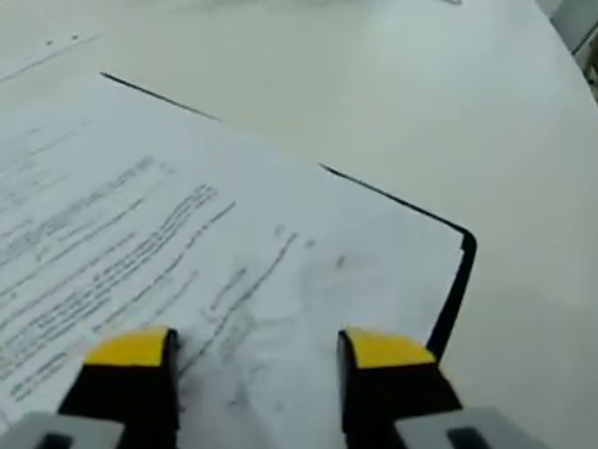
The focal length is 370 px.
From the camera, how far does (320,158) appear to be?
0.22m

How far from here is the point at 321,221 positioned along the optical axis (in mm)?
171

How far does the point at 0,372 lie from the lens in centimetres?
9.8

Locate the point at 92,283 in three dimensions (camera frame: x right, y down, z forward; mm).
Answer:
(-83, 27, 134)

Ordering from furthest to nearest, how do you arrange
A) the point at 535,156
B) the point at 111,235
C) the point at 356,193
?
the point at 535,156
the point at 356,193
the point at 111,235

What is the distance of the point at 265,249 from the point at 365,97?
17.8 centimetres

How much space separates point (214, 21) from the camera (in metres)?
0.39

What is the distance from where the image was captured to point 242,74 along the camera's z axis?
289 mm

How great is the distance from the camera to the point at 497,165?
23.3 centimetres

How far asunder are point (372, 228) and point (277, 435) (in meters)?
0.10

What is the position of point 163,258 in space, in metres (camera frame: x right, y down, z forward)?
(-0.056, 0.016, 0.148)

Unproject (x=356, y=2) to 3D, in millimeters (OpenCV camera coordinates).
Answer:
(102, -348, 511)

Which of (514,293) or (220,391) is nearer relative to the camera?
(220,391)

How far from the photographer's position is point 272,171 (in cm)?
19.3

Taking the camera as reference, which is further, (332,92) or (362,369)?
(332,92)

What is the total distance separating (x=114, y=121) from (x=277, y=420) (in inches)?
7.90

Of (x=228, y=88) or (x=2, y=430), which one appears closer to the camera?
(x=2, y=430)

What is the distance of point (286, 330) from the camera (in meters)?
0.13

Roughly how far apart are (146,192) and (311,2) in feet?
1.49

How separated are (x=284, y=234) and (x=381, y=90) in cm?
18.7

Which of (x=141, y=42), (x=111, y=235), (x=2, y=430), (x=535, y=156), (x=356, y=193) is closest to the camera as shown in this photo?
(x=2, y=430)

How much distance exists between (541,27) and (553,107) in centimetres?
56.0

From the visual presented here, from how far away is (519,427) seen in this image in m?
0.11
